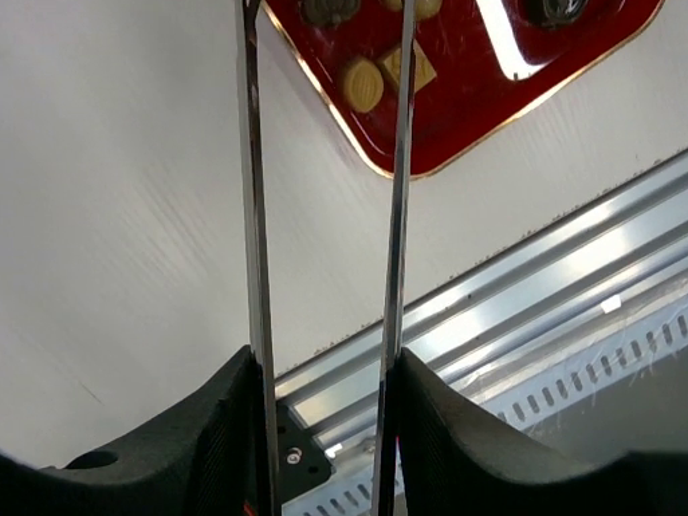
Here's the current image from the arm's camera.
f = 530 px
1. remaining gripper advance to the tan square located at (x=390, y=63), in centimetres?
Approximately 15.9 centimetres
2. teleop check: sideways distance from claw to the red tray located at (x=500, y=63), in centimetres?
Right 8.8 centimetres
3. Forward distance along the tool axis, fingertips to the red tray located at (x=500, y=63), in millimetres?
Approximately 176 millimetres
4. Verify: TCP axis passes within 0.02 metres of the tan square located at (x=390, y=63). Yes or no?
No
